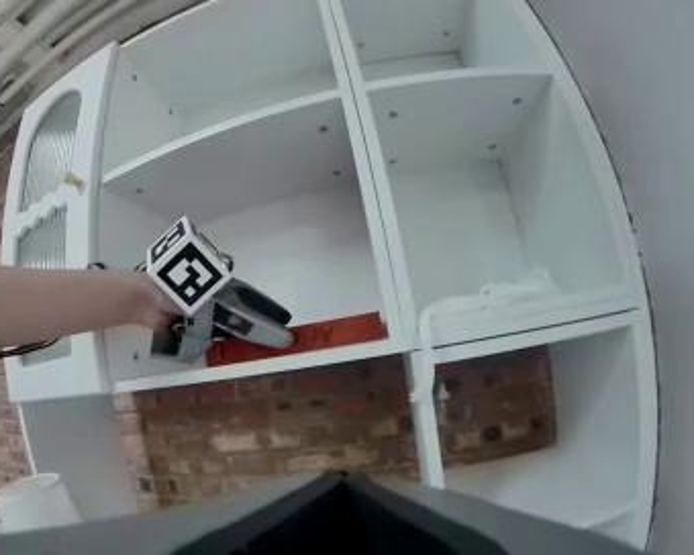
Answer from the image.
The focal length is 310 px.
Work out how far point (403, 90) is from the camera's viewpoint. approximately 37.1 cm
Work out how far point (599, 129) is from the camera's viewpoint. approximately 62.5 cm
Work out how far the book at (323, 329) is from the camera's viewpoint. approximately 38.9 cm
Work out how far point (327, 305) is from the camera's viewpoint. approximately 56.8 cm
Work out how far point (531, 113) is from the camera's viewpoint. approximately 41.5 cm
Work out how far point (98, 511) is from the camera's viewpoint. approximately 44.2 cm
